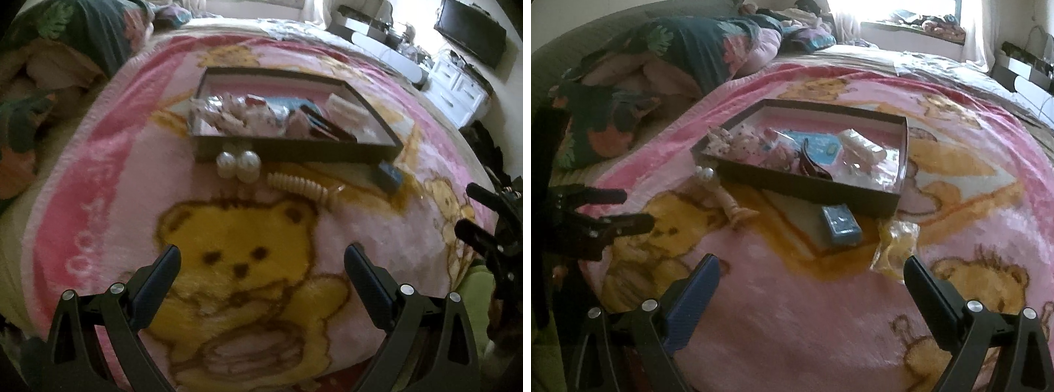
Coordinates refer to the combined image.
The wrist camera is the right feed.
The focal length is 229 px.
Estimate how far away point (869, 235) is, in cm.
23.3
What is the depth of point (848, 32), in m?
2.169
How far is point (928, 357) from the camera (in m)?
0.134
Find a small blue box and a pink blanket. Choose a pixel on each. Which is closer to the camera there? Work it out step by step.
Small blue box: at (841, 229), depth ~ 21.0 cm
Pink blanket: at (795, 340), depth ~ 15.6 cm
Depths: 15.6 < 21.0
Closer to the camera: pink blanket
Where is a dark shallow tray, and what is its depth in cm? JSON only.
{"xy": [799, 188], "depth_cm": 26.5}
